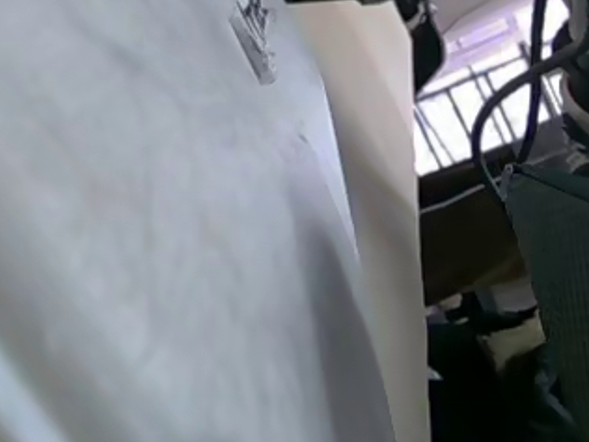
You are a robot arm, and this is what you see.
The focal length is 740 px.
[request] Find the distance between the surface at (548, 262) and the camera. Round it. Reply in plain English.
[reply] 10cm or so.
[request] Say the depth of the surface at (8, 258). Round it. Reply in plain English.
[reply] Looks like 6cm.
[request] Need the closer of the surface at (528, 174) and the surface at (578, 112) to the camera. Reply in plain English.
[reply] the surface at (528, 174)
[request] What's the range from the camera to the surface at (92, 355)? Round it. Reply in plain English.
[reply] 6cm or so.
[request] What is the direct line distance between the surface at (40, 338) and the surface at (528, 174)? Round it. Reply in plain English.
[reply] I get 7cm.
[request] How far is the surface at (176, 439) from me, looking through this camera? Round it. Reply in plain English.
[reply] About 7cm from the camera.
[request] What's the depth to the surface at (40, 338)? Round it. Reply in plain English.
[reply] 6cm, roughly.
